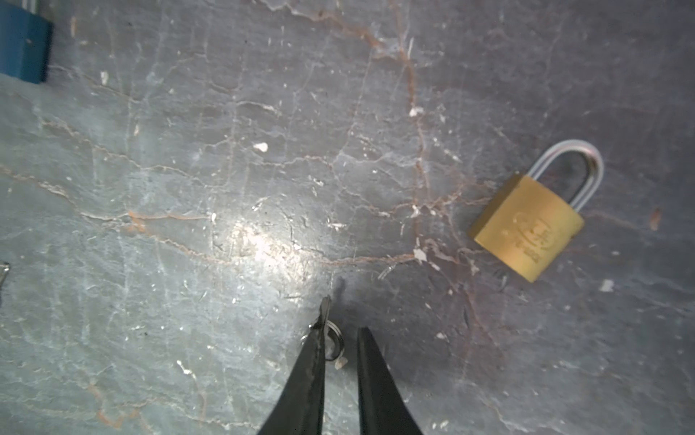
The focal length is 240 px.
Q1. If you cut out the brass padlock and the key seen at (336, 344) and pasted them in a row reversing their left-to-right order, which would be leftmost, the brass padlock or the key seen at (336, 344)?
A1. The brass padlock.

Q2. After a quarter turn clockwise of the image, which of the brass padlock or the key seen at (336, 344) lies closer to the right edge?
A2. The brass padlock.

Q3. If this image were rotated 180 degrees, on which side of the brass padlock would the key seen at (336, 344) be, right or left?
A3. Right.

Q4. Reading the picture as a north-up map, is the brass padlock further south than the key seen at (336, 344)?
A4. No.

